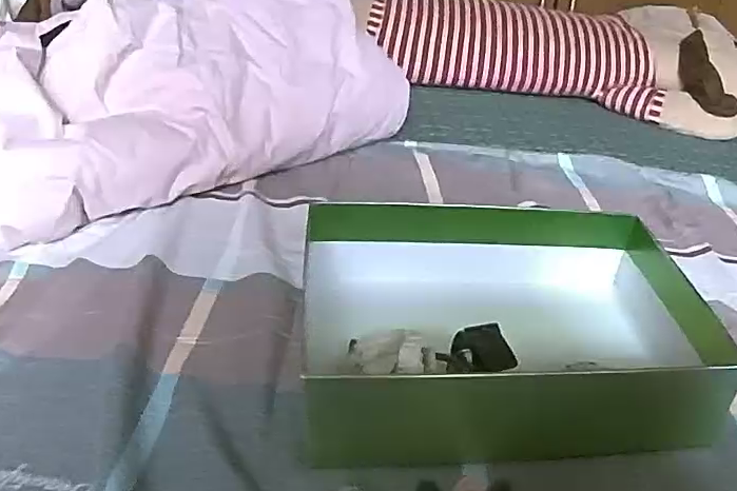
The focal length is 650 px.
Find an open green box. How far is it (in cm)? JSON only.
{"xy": [512, 419], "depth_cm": 36.7}
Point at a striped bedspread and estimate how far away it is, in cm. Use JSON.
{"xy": [38, 404], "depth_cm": 36.4}
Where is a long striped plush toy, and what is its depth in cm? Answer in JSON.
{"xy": [565, 51], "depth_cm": 103.8}
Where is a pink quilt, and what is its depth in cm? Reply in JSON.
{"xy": [165, 98], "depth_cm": 57.3}
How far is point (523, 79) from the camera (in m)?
1.044
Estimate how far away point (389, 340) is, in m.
0.441
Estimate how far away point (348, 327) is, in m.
0.475
